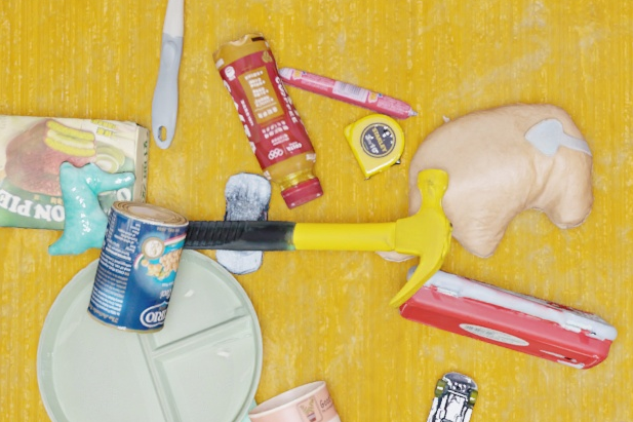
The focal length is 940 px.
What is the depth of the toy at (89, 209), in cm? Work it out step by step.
Edge pixels: (65, 161), (65, 255)
True span ≈ 9.1 cm
Span in pixels = 255 − 161 = 94 px
Distance from the camera = focal length × true span ÷ span in pixels = 940 × 9.1 ÷ 94 = 91.0 cm
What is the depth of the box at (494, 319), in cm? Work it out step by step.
Edge pixels: (412, 295), (609, 351)
True span ≈ 19.7 cm
Span in pixels = √((609 − 412)² + (351 − 295)²) = 205 px
Distance from the camera = focal length × true span ÷ span in pixels = 940 × 19.7 ÷ 205 = 90.3 cm
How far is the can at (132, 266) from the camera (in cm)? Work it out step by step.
Edge pixels: (151, 204), (120, 329)
True span ≈ 12.3 cm
Span in pixels = √((151 − 120)² + (329 − 204)²) = 129 px
Distance from the camera = focal length × true span ÷ span in pixels = 940 × 12.3 ÷ 129 = 89.6 cm
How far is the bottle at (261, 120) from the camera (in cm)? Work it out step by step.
Edge pixels: (234, 40), (305, 203)
True span ≈ 17.8 cm
Span in pixels = √((305 − 234)² + (203 − 40)²) = 178 px
Distance from the camera = focal length × true span ÷ span in pixels = 940 × 17.8 ÷ 178 = 94.0 cm
